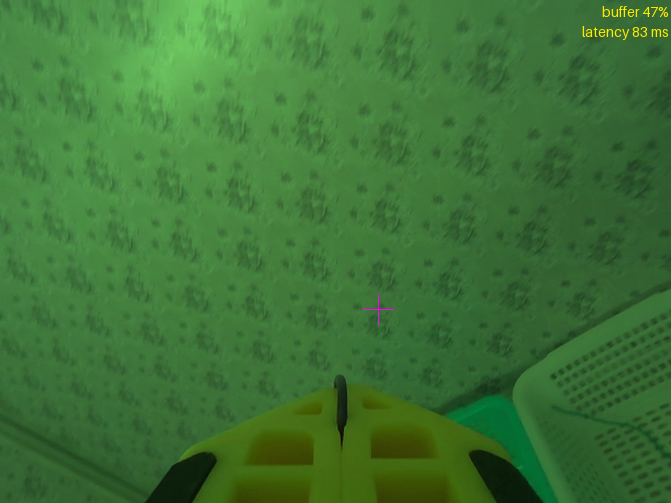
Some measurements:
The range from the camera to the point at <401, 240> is 0.496 m.
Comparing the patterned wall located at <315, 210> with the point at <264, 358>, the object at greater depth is the point at <264, 358>.
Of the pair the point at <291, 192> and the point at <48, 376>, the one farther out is the point at <48, 376>.
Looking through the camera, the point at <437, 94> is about 0.402 m away.
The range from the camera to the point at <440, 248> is 0.497 m.
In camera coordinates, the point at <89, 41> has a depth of 0.407 m.
